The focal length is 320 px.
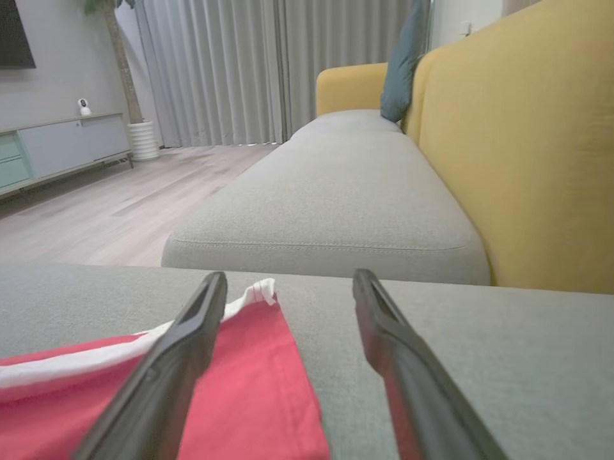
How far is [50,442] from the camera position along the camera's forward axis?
12.7 centimetres

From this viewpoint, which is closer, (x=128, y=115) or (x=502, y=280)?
(x=502, y=280)

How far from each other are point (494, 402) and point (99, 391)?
229mm

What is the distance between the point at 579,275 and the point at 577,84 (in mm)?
216

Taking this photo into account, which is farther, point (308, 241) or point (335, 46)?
point (335, 46)

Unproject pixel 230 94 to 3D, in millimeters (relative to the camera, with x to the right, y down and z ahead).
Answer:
(-863, -1514, 3602)

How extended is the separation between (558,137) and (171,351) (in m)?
0.46

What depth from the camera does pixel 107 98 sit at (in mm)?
3041

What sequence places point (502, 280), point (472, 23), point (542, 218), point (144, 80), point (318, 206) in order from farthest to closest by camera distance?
point (144, 80) → point (472, 23) → point (318, 206) → point (502, 280) → point (542, 218)

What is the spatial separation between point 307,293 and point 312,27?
3621 mm

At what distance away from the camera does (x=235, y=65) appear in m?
3.49

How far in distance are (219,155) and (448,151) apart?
9.099 feet

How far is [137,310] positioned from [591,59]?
1.711 feet

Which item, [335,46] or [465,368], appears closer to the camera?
[465,368]

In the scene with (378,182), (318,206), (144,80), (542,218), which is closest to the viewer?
(542,218)

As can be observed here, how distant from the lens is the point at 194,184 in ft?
7.30

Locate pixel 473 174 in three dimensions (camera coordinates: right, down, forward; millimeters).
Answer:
(315, -104, 625)

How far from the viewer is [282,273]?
49.9 centimetres

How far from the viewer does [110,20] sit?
2879 millimetres

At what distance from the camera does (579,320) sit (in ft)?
0.83

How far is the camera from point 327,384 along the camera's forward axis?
194 millimetres

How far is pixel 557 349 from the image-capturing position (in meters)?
0.22

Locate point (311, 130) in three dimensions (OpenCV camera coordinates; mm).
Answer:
(18, -509, 1660)
